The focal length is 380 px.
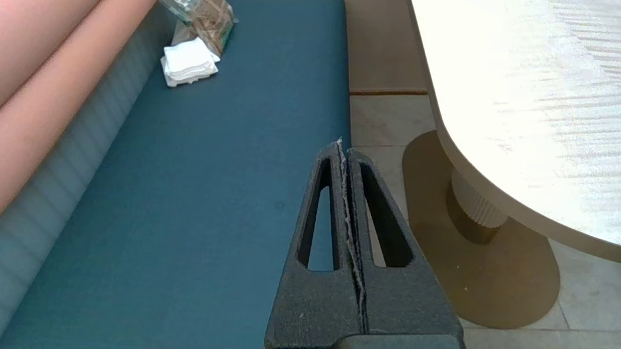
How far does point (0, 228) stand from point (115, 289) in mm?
221

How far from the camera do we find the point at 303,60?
106.9cm

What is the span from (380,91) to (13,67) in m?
1.457

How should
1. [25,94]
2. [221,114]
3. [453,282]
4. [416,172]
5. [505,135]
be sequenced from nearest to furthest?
[505,135], [25,94], [221,114], [453,282], [416,172]

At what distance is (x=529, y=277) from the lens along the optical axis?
3.531 feet

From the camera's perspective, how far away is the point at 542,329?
0.986 m

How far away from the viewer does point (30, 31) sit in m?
0.604

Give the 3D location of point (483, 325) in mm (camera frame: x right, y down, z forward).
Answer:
(460, 400, 998)

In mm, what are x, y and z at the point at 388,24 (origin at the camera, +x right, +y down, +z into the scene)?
(317, -608, 1518)

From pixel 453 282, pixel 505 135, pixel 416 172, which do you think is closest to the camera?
pixel 505 135

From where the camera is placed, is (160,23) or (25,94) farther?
(160,23)

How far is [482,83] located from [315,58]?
728 mm

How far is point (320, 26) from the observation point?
3.948 ft

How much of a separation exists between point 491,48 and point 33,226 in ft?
2.673

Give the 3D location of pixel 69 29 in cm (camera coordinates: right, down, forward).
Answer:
(-45.5, -27.4, 69.5)

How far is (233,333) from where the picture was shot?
0.570m

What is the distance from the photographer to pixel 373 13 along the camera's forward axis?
4.882 ft

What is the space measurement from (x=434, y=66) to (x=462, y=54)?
0.149 feet

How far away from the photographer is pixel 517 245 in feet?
3.750

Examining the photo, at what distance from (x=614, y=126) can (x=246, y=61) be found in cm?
91.1

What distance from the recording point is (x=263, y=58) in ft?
3.577

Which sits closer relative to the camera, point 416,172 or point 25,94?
point 25,94

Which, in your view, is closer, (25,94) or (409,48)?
(25,94)
